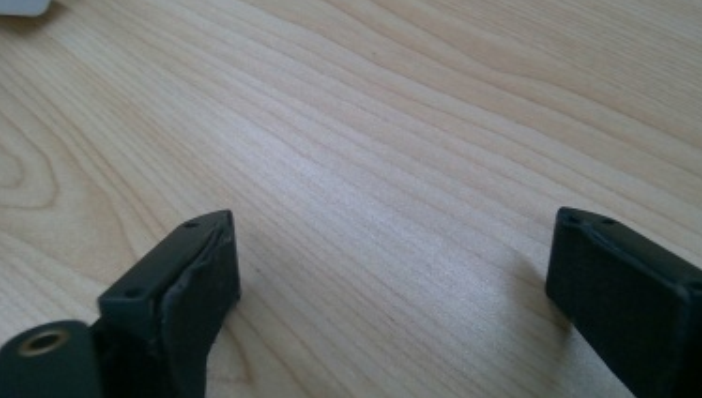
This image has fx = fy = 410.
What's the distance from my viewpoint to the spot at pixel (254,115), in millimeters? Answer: 131
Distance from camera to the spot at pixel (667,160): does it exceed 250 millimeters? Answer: no
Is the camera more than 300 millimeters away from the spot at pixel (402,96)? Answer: no
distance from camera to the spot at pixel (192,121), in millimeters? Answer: 131
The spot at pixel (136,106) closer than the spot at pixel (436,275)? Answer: no
